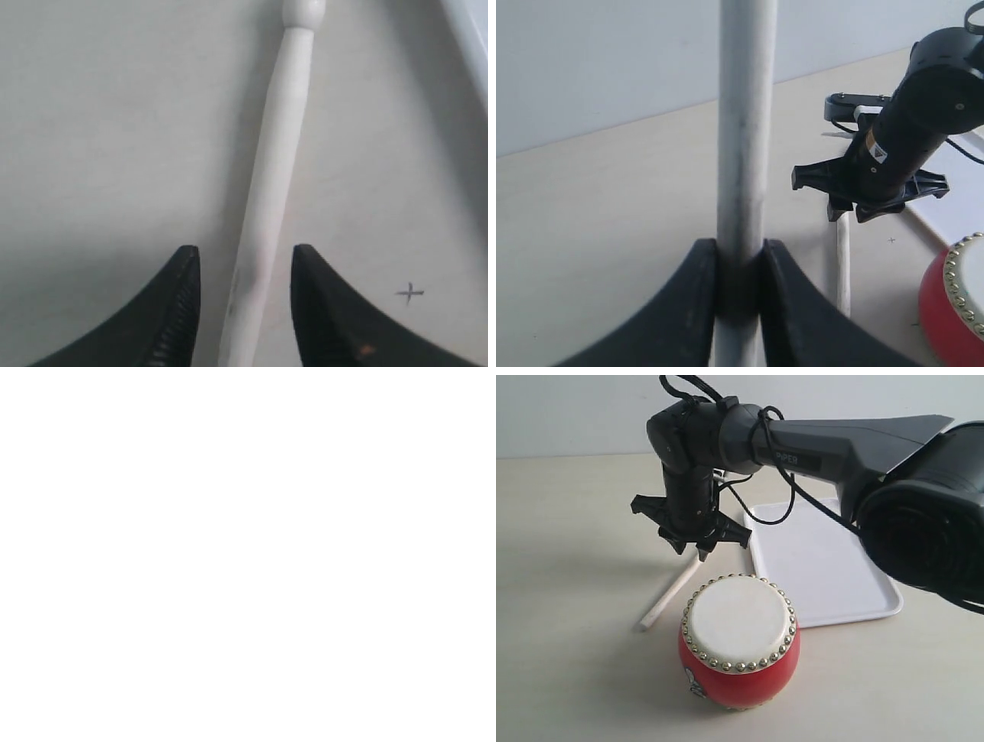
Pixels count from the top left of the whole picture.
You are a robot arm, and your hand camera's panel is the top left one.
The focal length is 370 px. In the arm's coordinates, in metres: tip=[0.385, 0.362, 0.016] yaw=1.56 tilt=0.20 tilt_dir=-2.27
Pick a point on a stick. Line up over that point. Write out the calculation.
Stick: at (277, 167)
Where the gripper would land: (255, 245)
Error right in the image ≈ 0.008 m
Error up in the image ≈ 0.030 m
Image right, in the arm's axes = (cos(yaw), sin(yaw)) = (cos(1.56), sin(1.56)) = (0.011, 1.000)
Image up, in the arm's axes = (-sin(yaw), cos(yaw)) = (-1.000, 0.011)
Move = error right × image right + error up × image up = 0.008 × (0.011, 1.000) + 0.030 × (-1.000, 0.011) = (-0.030, 0.008) m
Goal = tip + move = (0.385, 0.362) + (-0.030, 0.008) = (0.355, 0.370) m
Distance to move = √((-0.030)² + 0.008²) = 0.031 m
Lined up already (within 0.02 m)? 0.031 ≥ 0.02, so no
